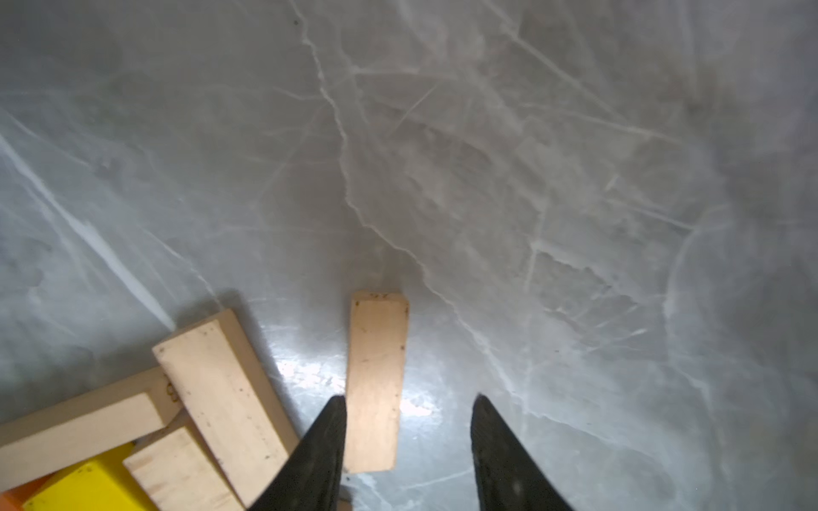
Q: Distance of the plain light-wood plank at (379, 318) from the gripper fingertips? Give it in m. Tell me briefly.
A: roughly 0.037 metres
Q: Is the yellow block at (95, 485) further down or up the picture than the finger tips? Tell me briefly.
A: The yellow block at (95, 485) is further down in the picture.
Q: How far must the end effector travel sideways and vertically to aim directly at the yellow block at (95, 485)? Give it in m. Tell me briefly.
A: It needs 0.119 metres left and 0.035 metres down.
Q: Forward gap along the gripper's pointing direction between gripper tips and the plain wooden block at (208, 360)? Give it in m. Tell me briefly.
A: About 0.019 metres, forward only.
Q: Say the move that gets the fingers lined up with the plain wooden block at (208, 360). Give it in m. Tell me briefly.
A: Move the gripper 0.077 metres left and 0.003 metres up.
